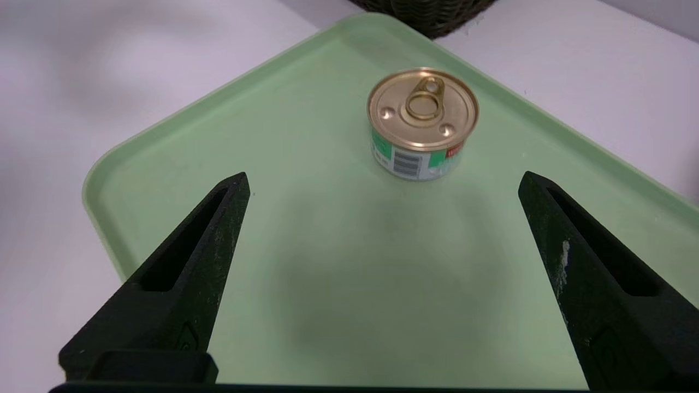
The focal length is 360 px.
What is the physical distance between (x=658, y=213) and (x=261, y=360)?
24.1 centimetres

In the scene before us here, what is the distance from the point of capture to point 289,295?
0.197m

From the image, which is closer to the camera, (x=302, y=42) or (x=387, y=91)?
(x=387, y=91)

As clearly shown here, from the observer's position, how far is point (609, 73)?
0.273m

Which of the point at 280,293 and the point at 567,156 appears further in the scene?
the point at 567,156

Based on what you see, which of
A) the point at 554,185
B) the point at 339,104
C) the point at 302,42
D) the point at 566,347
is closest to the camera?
the point at 554,185

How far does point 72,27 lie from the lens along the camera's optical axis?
34.2cm

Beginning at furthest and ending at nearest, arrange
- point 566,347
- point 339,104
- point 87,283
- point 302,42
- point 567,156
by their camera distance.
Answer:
point 302,42, point 339,104, point 567,156, point 87,283, point 566,347

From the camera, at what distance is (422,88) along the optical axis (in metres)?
0.222

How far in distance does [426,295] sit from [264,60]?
0.233m

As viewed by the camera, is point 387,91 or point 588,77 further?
point 588,77

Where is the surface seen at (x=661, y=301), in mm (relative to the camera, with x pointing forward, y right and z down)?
(69, 61, 20)

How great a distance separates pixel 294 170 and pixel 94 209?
0.427ft

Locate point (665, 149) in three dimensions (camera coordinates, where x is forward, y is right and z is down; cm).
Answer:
(23.5, 21.0, -3.3)

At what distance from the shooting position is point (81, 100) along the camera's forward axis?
28.9cm

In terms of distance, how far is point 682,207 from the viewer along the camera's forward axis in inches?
7.92

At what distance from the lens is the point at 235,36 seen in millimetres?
320

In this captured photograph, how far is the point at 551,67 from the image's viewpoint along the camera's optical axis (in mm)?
279

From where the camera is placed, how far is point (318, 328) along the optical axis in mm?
187

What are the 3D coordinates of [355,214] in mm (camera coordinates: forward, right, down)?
(220, 2, 10)

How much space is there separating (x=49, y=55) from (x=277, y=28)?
20.9 cm

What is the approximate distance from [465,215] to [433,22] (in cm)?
16.8

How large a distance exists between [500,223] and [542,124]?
0.082 meters
